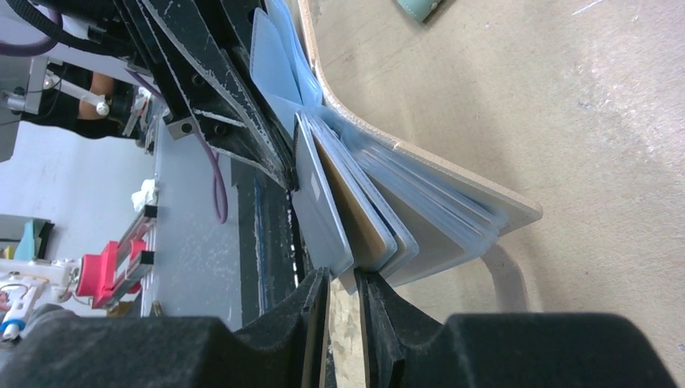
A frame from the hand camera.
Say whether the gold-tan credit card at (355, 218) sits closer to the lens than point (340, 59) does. Yep.
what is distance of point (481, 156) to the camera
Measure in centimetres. 22.3 centimetres.
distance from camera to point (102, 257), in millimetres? 960 millimetres.
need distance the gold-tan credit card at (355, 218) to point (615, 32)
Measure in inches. 6.8 inches.
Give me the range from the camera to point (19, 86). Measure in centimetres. 102.0 centimetres.
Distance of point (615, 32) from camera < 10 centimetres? Nope.
